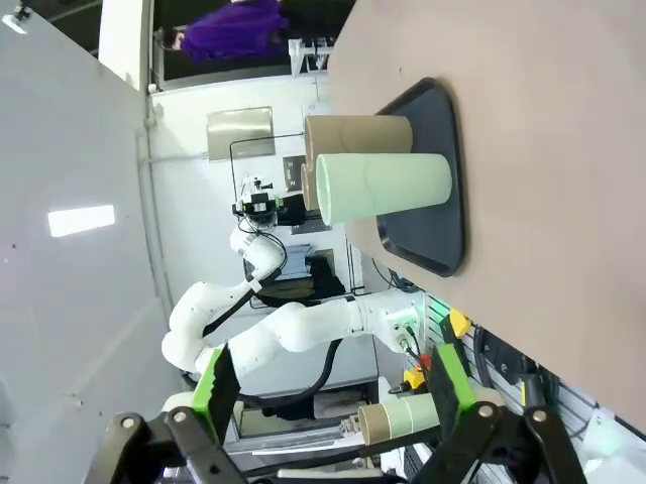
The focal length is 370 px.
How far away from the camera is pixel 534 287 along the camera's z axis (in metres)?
0.302

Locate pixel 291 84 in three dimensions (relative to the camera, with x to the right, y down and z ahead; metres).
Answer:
(-0.447, -2.024, 4.092)

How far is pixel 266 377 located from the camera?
435.8 cm

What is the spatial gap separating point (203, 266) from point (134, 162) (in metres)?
1.459

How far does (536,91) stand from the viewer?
25.4 centimetres

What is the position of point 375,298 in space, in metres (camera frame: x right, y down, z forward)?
(0.129, 0.127, 0.980)

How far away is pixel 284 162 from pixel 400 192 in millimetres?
3921

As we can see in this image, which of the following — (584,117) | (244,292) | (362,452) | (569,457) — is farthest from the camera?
(244,292)

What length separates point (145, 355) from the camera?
10.580ft

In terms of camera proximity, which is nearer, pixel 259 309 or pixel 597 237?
pixel 597 237

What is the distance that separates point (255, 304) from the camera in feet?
13.999

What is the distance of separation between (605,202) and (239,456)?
3720 millimetres

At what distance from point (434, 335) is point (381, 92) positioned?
600mm

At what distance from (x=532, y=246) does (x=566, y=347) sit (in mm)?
96

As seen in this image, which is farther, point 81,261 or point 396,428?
point 81,261

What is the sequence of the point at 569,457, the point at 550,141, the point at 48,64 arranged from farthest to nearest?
the point at 48,64, the point at 550,141, the point at 569,457

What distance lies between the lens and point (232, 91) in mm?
4023

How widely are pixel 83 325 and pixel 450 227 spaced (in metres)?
2.712

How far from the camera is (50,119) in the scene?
2.009m

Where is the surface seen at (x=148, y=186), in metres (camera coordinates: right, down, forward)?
(-2.085, -0.768, 3.873)

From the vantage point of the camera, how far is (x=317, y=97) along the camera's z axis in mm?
4143

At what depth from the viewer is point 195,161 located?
159.17 inches

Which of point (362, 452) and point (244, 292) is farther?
point (244, 292)
